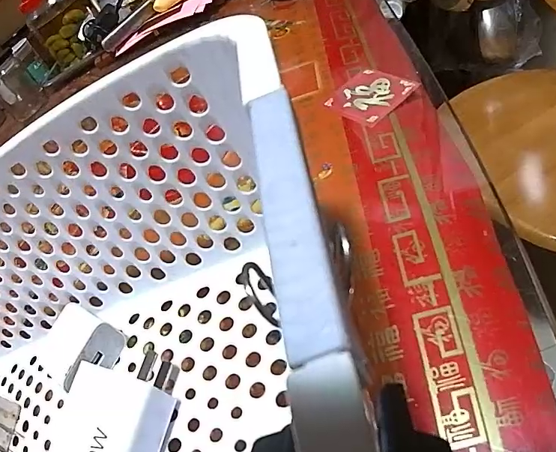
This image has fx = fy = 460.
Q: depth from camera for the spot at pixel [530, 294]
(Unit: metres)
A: 0.186 m
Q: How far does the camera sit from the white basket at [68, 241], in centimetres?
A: 23.7 cm
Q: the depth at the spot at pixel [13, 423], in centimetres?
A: 24.8 cm
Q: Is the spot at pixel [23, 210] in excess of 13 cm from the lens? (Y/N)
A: Y
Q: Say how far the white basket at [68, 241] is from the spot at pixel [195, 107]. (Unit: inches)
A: 4.2 in
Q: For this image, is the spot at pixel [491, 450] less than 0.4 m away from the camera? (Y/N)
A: Y
